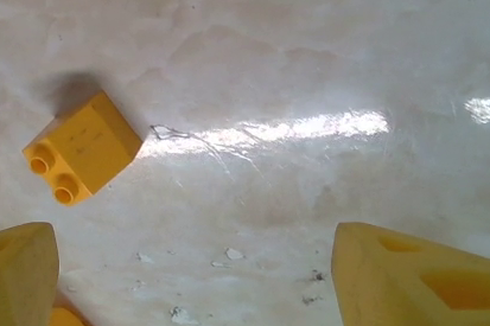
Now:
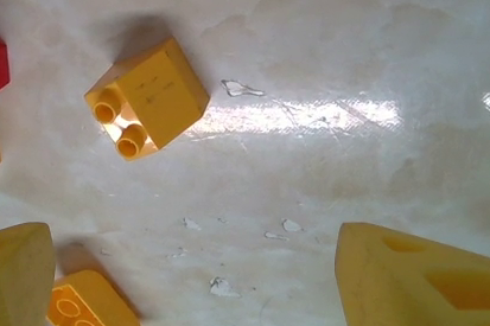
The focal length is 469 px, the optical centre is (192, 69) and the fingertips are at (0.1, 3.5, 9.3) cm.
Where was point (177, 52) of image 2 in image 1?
[106, 104]
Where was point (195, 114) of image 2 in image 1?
[125, 159]
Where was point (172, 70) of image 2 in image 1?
[100, 122]
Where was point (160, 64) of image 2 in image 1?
[88, 117]
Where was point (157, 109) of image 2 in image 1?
[88, 158]
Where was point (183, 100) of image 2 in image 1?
[112, 147]
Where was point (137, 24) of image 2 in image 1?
[70, 81]
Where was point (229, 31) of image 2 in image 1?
[150, 82]
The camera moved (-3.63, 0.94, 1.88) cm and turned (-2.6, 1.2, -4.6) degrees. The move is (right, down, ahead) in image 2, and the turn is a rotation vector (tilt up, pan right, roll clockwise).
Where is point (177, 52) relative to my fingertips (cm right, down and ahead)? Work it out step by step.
In image 1: (106, 104)
Lens distortion: small
With the camera's turn undone = (106, 104) rotated by (2.6, -1.2, 4.6) degrees = (94, 75)
Shift in x = 94 - 177 = -83 px
Pixels from centre = 94 - 192 = -98 px
Depth = (focal length · move right - pixels from centre · move ahead) / shift = (469 · (-3.63) - (-98) · 1.88) / (-83) = (-1702.47 - (-184.24)) / (-83) = -1518.23 / (-83) = 18.3 cm
Right of the camera = (x - centre x) · depth / focal length = (177 - 192) · 18.3 / 469 = -0.6 cm
Down from the camera = (y - centre y) · depth / focal length = (52 - 69) · 18.3 / 469 = -0.7 cm
Offset = (right, down, depth) - fingertips = (-0.6, -0.7, 18.3) - (0.1, 3.5, 9.3) = (-0.7, -4.2, 9.0) cm
Would the fingertips close on that exact spot? no
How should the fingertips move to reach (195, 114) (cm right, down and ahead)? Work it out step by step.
In image 1: (125, 159)
Lens distortion: small
With the camera's turn undone = (125, 159) rotated by (2.6, -1.2, 4.6) degrees = (109, 131)
Shift in x = 109 - 195 = -86 px
Pixels from centre = 109 - 192 = -83 px
Depth = (focal length · move right - pixels from centre · move ahead) / shift = (469 · (-3.63) - (-83) · 1.88) / (-86) = (-1702.47 - (-156.04)) / (-86) = -1546.43 / (-86) = 18.0 cm
Right of the camera = (x - centre x) · depth / focal length = (195 - 192) · 18.0 / 469 = 0.1 cm
Down from the camera = (y - centre y) · depth / focal length = (114 - 69) · 18.0 / 469 = 1.7 cm
Offset = (right, down, depth) - fingertips = (0.1, 1.7, 18.0) - (0.1, 3.5, 9.3) = (0.0, -1.8, 8.7) cm
Would the fingertips close on that exact spot? no
